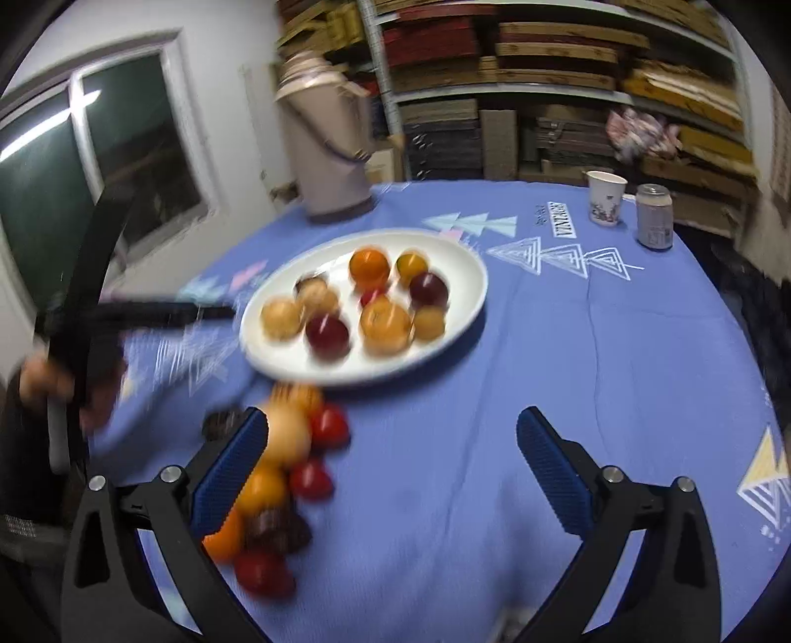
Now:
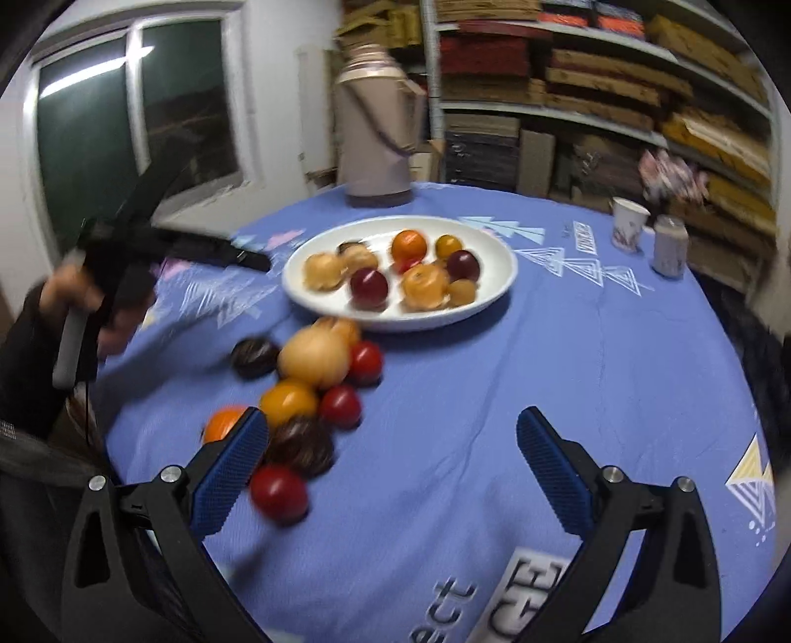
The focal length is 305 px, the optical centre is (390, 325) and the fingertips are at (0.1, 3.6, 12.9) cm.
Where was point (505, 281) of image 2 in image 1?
[476, 300]
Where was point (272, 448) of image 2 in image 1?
[248, 539]
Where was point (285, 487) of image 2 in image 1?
[266, 573]
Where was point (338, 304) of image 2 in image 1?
[298, 361]
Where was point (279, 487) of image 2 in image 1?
[261, 573]
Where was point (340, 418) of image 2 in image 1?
[311, 495]
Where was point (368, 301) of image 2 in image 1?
[327, 353]
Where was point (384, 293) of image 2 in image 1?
[344, 337]
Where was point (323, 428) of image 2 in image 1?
[293, 511]
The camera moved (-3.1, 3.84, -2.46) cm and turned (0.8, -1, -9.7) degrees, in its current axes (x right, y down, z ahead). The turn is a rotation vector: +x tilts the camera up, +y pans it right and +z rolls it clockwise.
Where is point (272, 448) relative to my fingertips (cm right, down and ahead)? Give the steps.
Match in image 1: (248, 539)
Lens distortion: too large to triangulate
Depth ≈ 15.2 cm
Right of the camera ≈ -6.6 cm
Down from the camera ≈ 6.9 cm
Offset = (right, down, depth) - fingertips = (-6.6, 6.9, 15.2) - (0.1, 3.6, 12.9) = (-6.7, 3.3, 2.3) cm
Would the fingertips close on that exact spot? no
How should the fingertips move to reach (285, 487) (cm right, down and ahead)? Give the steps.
Match in image 1: (266, 573)
Lens distortion: too large to triangulate
Depth ≈ 13.5 cm
Right of the camera ≈ -5.5 cm
Down from the camera ≈ 8.4 cm
Offset = (right, down, depth) - fingertips = (-5.5, 8.4, 13.5) - (0.1, 3.6, 12.9) = (-5.6, 4.8, 0.6) cm
Would the fingertips close on that exact spot? no
